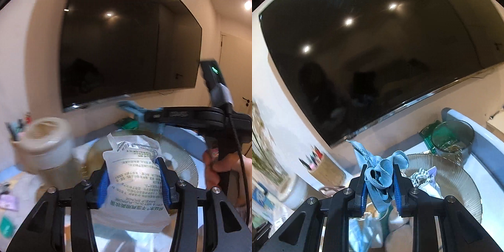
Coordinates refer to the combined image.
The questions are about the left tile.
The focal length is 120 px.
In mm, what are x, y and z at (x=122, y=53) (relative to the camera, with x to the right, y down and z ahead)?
(-10, -178, 253)

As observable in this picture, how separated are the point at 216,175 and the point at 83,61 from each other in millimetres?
296

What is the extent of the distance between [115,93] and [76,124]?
184 mm

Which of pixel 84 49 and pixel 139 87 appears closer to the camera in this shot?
pixel 84 49

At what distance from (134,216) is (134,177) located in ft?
0.115

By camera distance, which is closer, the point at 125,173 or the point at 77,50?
the point at 125,173

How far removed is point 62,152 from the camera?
0.112 metres

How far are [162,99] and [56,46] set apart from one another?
2.063 feet

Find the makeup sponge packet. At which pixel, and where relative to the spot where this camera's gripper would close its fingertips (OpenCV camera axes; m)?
(134,182), offset (0.000, 0.007, -0.040)

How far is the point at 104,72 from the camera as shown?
0.813 ft

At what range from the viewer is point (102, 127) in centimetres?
46.9

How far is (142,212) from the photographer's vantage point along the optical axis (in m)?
0.079

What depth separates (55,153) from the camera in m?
0.103

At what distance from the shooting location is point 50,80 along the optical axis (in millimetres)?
263

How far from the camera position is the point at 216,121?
100 mm

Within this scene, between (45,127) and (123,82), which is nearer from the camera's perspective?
(45,127)

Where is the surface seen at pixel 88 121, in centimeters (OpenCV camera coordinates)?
(-13.6, -1.6, 41.5)

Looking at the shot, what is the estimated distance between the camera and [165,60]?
1.264 feet
